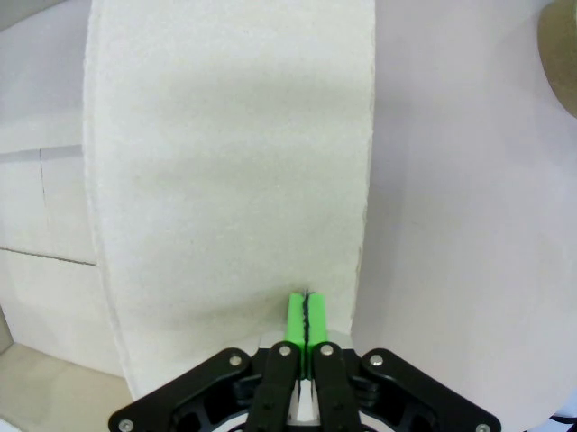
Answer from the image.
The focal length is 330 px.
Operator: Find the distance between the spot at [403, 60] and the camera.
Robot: About 7.0 in
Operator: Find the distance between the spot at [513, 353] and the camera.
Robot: About 9.1 in
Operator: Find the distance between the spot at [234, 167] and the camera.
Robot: About 5.3 in
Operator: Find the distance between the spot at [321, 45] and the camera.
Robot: About 4.7 in
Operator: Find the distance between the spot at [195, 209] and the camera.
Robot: About 5.4 in
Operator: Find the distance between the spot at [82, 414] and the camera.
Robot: About 8.8 in
